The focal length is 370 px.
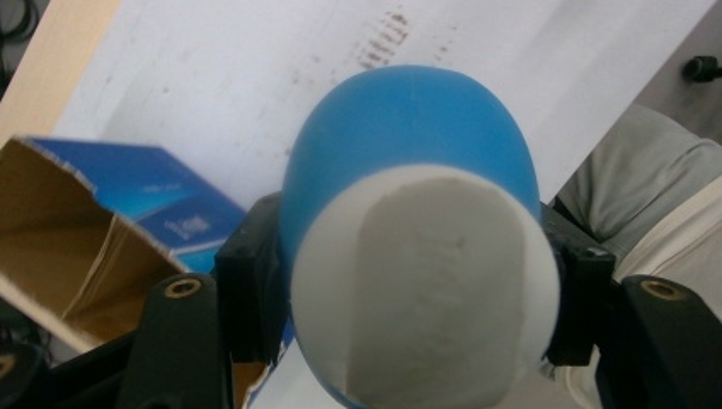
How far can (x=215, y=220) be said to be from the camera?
347mm

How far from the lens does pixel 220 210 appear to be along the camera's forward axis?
1.230 ft

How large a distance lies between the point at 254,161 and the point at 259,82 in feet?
0.278

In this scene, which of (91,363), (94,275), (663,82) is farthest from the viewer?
(663,82)

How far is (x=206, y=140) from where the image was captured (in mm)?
413

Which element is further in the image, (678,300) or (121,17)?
(121,17)

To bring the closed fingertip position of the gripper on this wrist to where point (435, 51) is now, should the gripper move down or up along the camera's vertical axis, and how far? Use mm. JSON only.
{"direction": "up", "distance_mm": 164}

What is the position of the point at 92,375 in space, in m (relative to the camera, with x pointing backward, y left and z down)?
(-0.066, 0.049, 0.031)

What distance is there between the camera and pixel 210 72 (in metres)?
0.403

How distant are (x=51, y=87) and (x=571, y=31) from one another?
1.876 ft

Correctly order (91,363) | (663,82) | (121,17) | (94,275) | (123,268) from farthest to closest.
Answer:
1. (663,82)
2. (121,17)
3. (123,268)
4. (94,275)
5. (91,363)

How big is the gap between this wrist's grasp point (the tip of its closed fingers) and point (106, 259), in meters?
0.259

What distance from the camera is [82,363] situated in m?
0.066

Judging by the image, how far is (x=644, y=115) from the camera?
499 mm

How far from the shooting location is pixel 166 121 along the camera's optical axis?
0.415 metres

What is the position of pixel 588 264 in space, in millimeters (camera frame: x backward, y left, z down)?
(-73, -45, 12)

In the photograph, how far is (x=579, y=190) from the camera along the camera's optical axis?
0.534m

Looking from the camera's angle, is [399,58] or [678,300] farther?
[399,58]

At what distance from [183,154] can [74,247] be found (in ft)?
0.460

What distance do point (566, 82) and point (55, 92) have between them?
22.25 inches

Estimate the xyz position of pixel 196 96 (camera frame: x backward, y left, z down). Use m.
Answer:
(-0.408, 0.182, -0.120)

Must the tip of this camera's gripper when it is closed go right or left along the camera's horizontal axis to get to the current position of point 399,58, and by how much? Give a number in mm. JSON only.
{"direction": "right", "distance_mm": 30}

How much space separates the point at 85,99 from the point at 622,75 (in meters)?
0.579

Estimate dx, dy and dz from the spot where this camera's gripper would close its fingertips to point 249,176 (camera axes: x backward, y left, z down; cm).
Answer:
(-30.0, 13.5, -3.9)

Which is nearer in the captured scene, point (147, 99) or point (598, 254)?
point (598, 254)

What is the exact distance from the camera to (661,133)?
48.4 centimetres

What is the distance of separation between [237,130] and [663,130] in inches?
21.40
